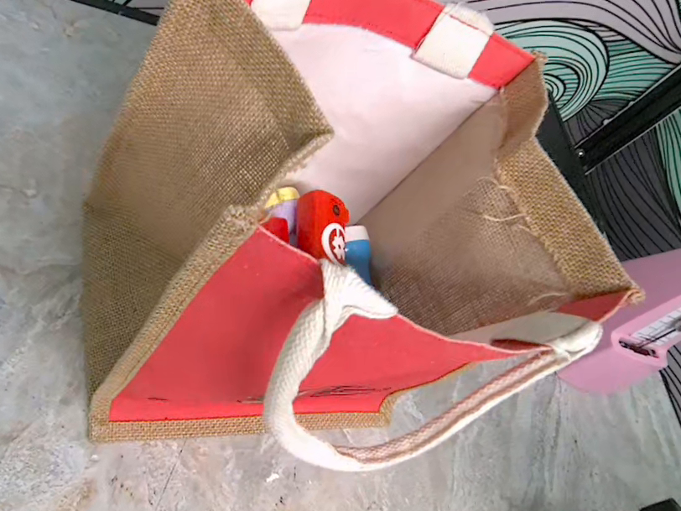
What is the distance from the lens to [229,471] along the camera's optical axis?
1.311ft

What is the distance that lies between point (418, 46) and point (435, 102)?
46 millimetres

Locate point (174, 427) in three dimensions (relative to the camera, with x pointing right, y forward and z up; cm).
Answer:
(-12.1, 38.6, -11.6)

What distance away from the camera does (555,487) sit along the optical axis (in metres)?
0.566

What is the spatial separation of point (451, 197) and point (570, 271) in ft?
0.292

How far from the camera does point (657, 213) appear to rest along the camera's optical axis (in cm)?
86.3

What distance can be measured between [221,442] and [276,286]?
0.216 metres

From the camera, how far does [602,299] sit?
330 millimetres

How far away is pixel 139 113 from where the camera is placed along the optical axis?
0.325 m

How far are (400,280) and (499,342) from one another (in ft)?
0.518

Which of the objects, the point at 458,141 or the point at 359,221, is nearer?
the point at 458,141

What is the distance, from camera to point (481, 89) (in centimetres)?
40.2

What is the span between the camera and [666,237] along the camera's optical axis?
849 mm

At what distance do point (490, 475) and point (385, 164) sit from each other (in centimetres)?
28.1

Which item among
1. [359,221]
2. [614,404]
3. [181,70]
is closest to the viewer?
[181,70]

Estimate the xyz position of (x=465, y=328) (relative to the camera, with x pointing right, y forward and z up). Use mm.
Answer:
(80, 396, -47)

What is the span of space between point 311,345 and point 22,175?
1.034ft

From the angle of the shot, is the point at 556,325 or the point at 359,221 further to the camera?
the point at 359,221

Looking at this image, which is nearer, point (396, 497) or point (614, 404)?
point (396, 497)

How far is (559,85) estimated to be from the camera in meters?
0.835

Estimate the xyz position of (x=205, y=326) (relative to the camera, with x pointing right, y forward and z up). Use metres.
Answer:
(-0.067, 0.265, -0.033)

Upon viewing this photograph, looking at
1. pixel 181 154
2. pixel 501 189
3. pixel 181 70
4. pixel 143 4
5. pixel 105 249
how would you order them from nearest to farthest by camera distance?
pixel 181 70 → pixel 181 154 → pixel 501 189 → pixel 105 249 → pixel 143 4

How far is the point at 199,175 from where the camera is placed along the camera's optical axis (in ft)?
1.070
